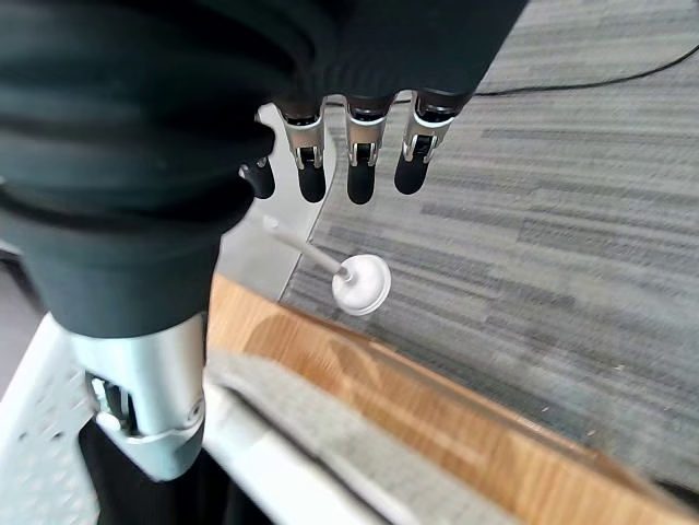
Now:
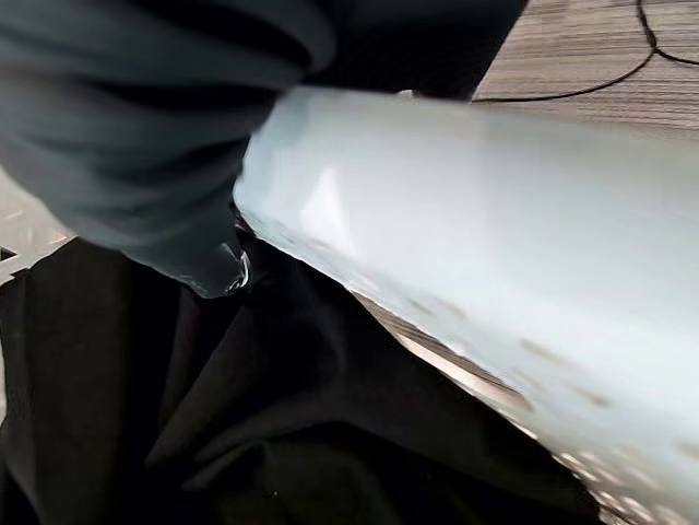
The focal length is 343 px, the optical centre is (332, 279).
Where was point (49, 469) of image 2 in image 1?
out of view
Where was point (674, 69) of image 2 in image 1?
out of view
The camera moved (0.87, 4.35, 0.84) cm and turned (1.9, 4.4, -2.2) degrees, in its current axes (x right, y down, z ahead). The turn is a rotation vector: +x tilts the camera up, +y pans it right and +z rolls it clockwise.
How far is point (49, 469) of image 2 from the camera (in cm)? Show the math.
Match in image 1: out of view, so can't triangulate
Depth ≈ 9.4 cm
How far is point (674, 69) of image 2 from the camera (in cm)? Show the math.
Match in image 1: out of view, so can't triangulate
Depth ≈ 54.2 cm
